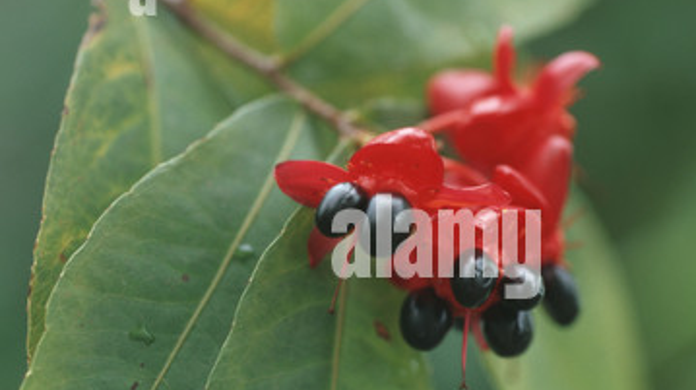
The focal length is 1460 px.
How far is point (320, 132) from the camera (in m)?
0.212
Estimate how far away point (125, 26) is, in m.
0.211
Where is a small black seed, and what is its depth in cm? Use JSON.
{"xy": [375, 220], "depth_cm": 17.7}
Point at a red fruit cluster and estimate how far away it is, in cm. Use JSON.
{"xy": [477, 181], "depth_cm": 19.8}
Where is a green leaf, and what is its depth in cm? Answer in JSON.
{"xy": [117, 127], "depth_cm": 20.0}
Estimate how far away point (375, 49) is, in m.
0.233
